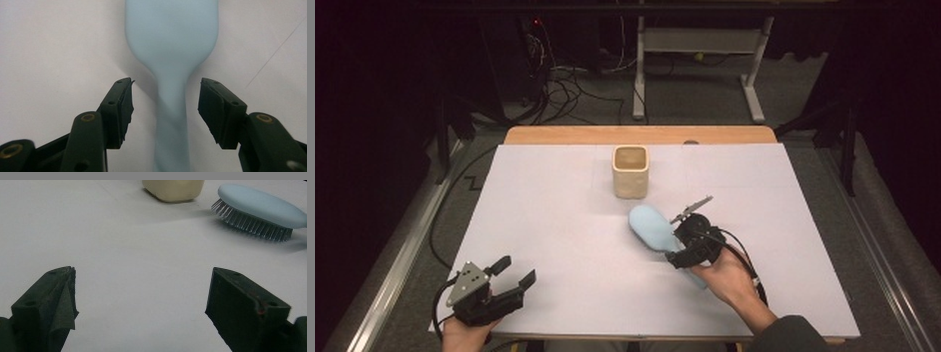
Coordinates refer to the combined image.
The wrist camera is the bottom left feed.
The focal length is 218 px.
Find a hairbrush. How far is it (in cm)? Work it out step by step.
Position in the image: (259, 207)
Edge pixels: (270, 240), (285, 201)
Span in the image = √((285 - 270)² + (240 - 201)²) = 42 px
Real span ≈ 5.3 cm
Depth = focal length · real span / span in the image = 218 · 5.3 / 42 = 27.5 cm
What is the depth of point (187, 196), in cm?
33.9
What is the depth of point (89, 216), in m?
0.28
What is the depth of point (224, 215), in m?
0.30
